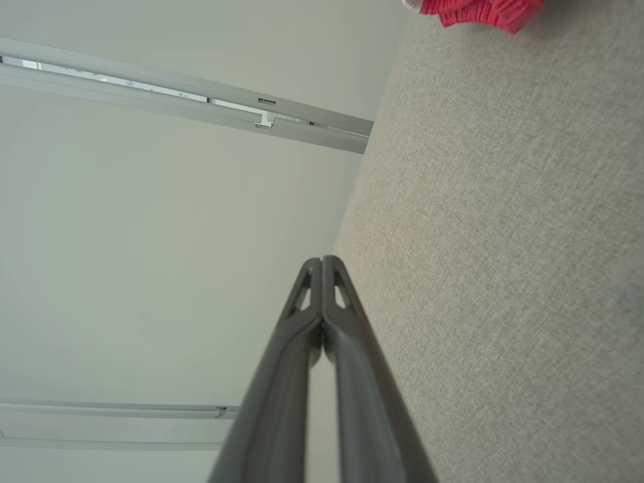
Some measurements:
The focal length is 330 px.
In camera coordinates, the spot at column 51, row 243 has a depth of 69.2 cm.
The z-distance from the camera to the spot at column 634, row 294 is 11.6 cm.
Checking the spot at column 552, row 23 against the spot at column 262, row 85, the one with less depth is the spot at column 552, row 23.
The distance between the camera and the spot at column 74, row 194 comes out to 65.3 cm.
